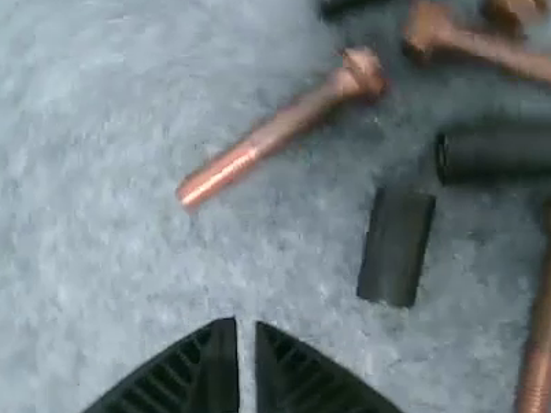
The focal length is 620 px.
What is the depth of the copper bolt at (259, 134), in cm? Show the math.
True size ≈ 7.2 cm
Endpoints: (181, 183), (378, 62)
Size in the image = √((378 - 181)² + (183 - 62)²) = 231 px
Depth = focal length × true size / size in the image = 620 × 7.2 / 231 = 19.3 cm
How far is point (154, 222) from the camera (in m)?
0.206
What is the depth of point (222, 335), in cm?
12.6
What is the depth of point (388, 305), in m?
0.181
